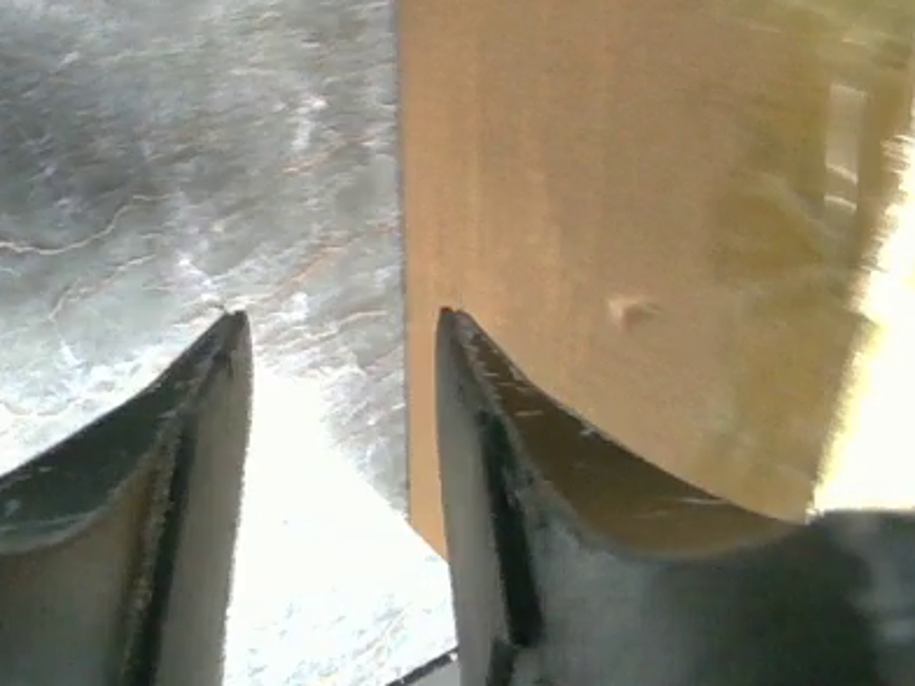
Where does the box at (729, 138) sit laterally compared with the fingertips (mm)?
Right 50 mm
